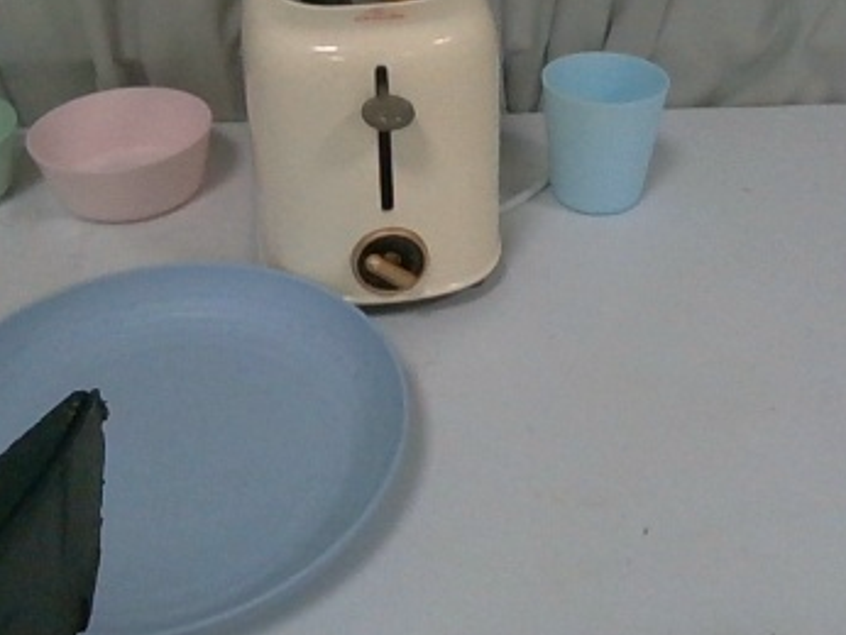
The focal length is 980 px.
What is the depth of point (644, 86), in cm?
61.6
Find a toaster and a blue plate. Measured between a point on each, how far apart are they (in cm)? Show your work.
Toaster: pixel (375, 103), depth ≈ 45.0 cm
Blue plate: pixel (255, 396), depth ≈ 47.4 cm
Offset across the image ≈ 15.3 cm
Depth offset = 47.4 - 45.0 = 2.4 cm
Straight-line distance = √(offset across the image² + depth offset²) = √(15.3² + 2.4²) = 15.5 cm
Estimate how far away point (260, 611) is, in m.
0.375
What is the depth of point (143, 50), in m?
0.683
